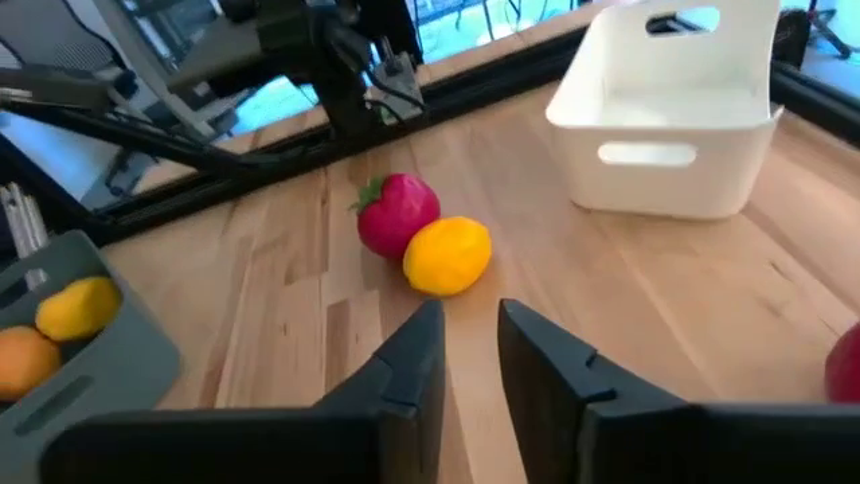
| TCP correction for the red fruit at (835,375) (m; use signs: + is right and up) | 0.161, -0.064 |
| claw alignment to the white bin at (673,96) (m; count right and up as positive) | 0.208, 0.041 |
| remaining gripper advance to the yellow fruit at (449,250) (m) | 0.182 |
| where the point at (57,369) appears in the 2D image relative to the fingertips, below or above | below |
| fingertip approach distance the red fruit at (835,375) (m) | 0.060 |
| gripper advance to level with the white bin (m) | 0.330 |
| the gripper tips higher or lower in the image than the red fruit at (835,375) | higher |
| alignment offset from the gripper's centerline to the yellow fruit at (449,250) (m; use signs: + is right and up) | -0.003, -0.055 |
